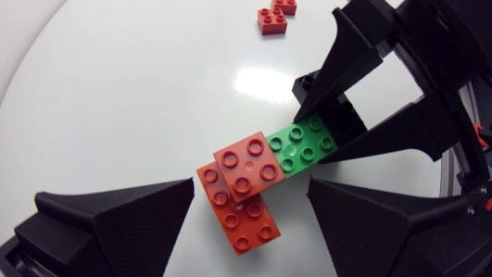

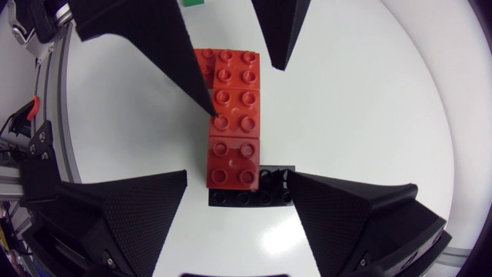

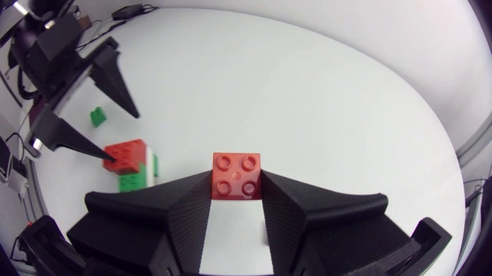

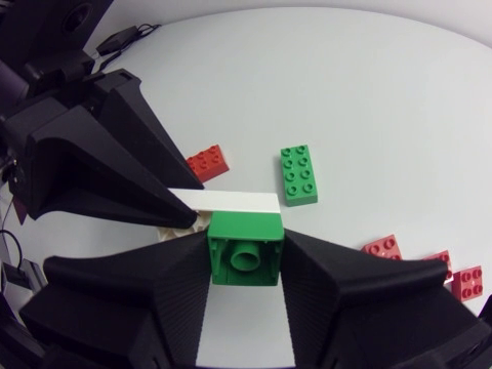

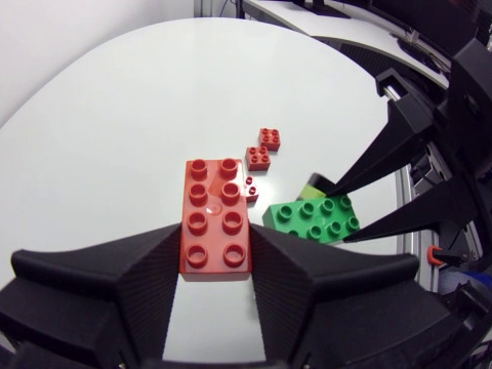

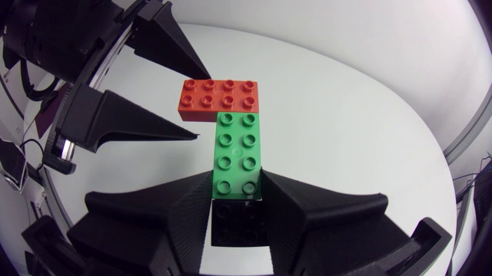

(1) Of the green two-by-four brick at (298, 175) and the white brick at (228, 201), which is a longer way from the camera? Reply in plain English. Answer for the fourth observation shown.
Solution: Probably the green two-by-four brick.
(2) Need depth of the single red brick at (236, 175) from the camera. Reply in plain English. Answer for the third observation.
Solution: 114 mm from the camera.
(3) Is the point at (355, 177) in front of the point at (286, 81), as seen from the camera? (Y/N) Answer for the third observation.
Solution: Y
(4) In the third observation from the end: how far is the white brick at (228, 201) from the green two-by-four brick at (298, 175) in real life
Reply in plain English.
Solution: The distance is about 133 mm.
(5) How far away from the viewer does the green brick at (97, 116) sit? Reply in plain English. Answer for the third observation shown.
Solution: That's 266 mm.
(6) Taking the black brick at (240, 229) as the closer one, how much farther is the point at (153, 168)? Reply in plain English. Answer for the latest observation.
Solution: Around 187 mm, I think.
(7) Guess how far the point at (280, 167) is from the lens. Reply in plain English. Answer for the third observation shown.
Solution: The camera is 237 mm from the point at (280, 167).
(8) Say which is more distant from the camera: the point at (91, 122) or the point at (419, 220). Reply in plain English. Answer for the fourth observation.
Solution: The point at (419, 220) sits farther back.
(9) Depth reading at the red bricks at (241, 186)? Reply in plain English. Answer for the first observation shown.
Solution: Close to 113 mm.
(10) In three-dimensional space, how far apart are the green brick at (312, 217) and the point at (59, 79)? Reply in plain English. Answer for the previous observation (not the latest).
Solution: Estimated: 672 mm.
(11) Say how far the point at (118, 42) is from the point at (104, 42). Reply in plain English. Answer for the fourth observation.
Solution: The distance is about 169 mm.
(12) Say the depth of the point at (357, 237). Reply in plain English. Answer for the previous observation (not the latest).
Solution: The point at (357, 237) sits about 133 mm away.
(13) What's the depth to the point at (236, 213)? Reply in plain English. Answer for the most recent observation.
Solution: Roughly 103 mm.
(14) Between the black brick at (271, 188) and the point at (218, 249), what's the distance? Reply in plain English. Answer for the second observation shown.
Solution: approx 106 mm
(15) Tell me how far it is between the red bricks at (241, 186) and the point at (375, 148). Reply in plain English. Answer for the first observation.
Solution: approx 77 mm
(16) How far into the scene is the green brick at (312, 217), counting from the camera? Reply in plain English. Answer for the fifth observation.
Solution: The camera is 140 mm from the green brick at (312, 217).
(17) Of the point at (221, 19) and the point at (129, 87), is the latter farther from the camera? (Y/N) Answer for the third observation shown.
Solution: N
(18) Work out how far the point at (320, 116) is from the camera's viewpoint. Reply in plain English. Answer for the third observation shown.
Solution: I'd say 288 mm.
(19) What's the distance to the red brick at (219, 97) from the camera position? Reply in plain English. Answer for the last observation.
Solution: About 142 mm.
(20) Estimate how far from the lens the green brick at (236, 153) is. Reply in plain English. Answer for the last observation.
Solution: About 121 mm.
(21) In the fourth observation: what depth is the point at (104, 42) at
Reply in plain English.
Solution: Approximately 796 mm.
